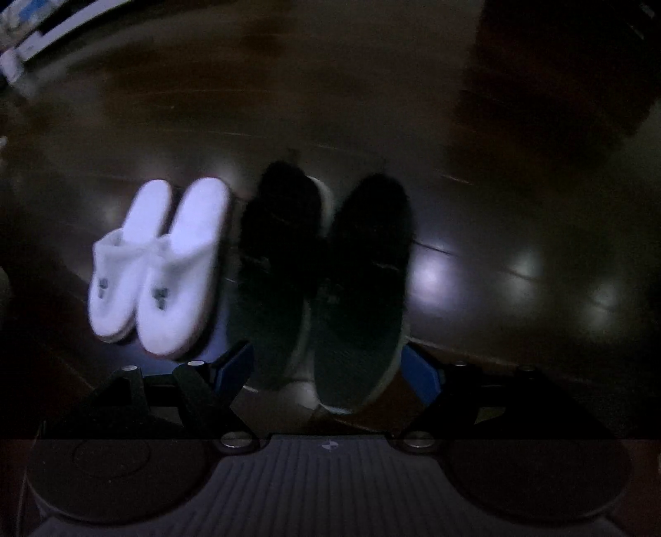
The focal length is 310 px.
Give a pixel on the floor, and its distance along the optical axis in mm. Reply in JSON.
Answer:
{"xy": [496, 207], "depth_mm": 384}

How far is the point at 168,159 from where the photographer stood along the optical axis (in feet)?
1.490

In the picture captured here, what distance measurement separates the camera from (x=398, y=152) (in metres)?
0.417

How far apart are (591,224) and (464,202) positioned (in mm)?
236

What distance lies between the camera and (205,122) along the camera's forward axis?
1.533 feet

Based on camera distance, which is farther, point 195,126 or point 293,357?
point 195,126

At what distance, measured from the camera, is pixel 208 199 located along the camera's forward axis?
40.6 centimetres

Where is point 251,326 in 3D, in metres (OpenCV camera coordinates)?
(-0.095, 0.057, 0.354)

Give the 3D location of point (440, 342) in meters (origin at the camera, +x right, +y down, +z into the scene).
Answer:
(0.128, 0.075, 0.344)

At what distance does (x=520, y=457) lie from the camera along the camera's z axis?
0.049 meters

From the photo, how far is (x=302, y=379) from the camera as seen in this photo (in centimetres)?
33.4

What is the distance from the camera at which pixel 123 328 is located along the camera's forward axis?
14.05 inches

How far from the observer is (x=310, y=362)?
13.31 inches

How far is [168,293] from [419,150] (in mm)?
397

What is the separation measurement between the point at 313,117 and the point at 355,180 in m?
0.144

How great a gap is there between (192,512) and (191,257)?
14.54 inches
